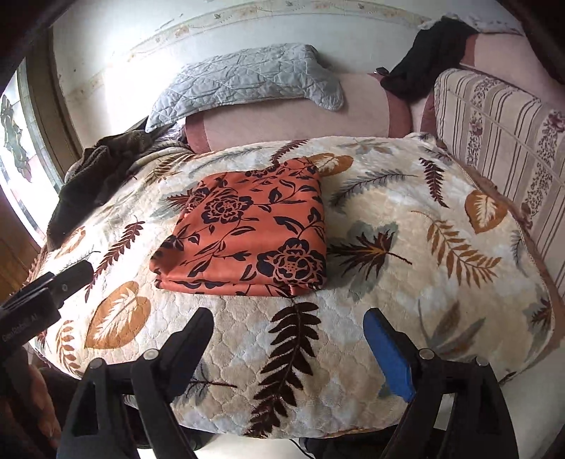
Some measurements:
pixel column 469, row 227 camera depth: 30.0cm.
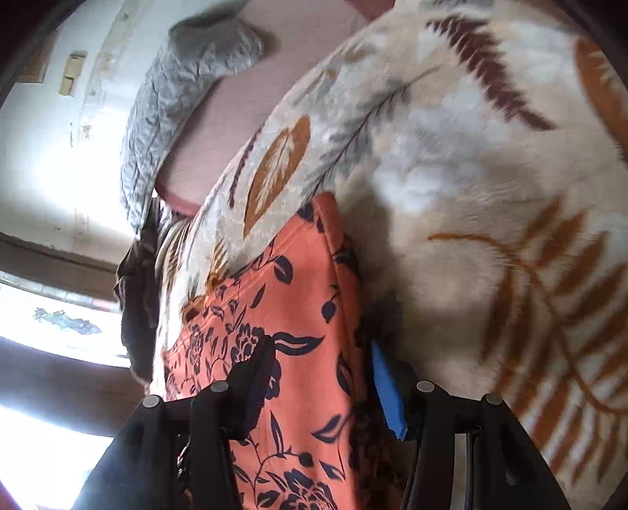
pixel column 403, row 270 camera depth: 12.5cm.
